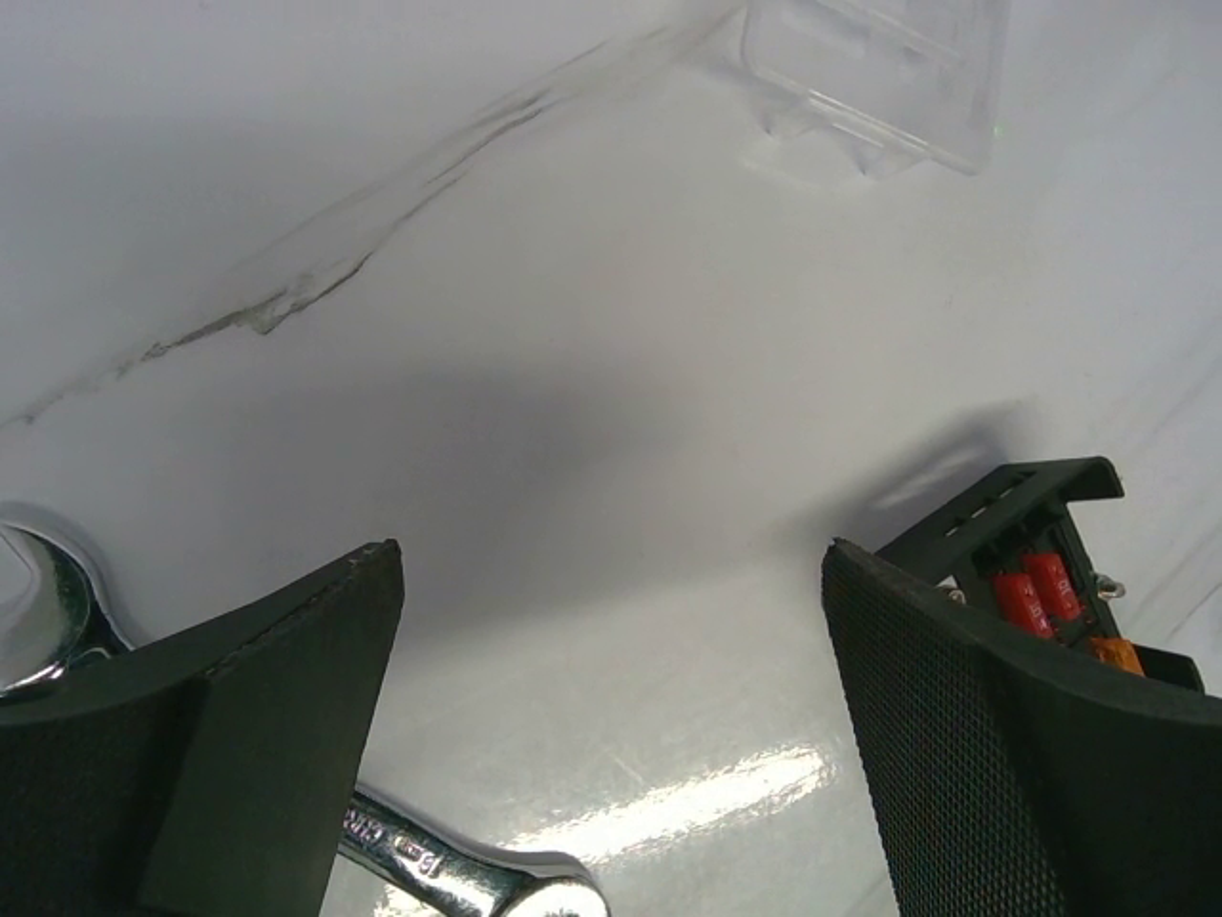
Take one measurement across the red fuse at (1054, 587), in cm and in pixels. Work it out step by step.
Actual size ≈ 2.0 cm
Opposite edges: (1038, 555), (1071, 620)
Size in the image = √((1071 - 1038)² + (620 - 555)²) = 73 px
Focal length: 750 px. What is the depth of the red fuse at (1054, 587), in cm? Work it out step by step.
Distance = focal length × actual size / size in the image = 750 × 2.0 / 73 = 20.5 cm
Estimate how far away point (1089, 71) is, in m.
0.266
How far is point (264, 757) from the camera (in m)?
0.094
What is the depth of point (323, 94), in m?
0.178
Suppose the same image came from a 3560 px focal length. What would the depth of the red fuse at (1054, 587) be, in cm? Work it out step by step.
Distance = focal length × actual size / size in the image = 3560 × 2.0 / 73 = 97.5 cm
